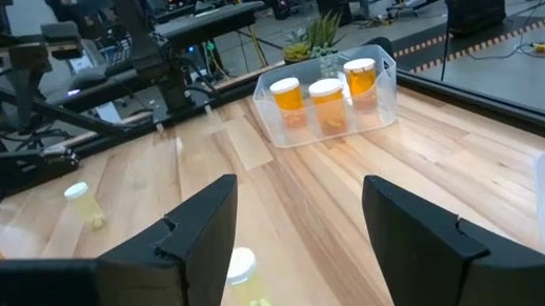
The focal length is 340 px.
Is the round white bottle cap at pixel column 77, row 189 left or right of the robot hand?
left
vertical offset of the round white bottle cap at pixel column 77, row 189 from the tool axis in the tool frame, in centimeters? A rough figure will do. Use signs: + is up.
-16
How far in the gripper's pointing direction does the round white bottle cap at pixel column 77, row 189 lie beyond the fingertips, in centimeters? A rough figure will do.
27
